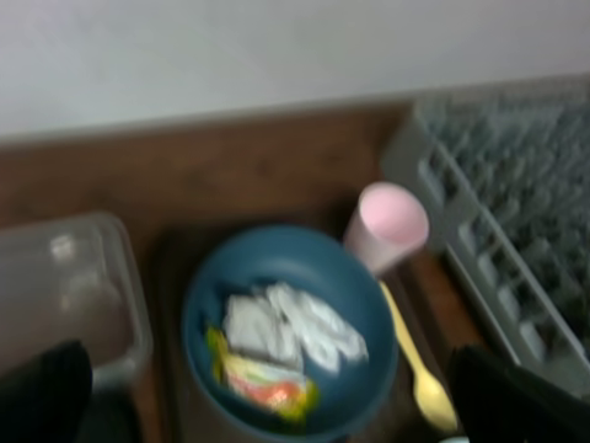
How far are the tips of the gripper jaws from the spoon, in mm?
Roughly 373 mm.
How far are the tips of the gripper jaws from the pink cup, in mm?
Roughly 377 mm.
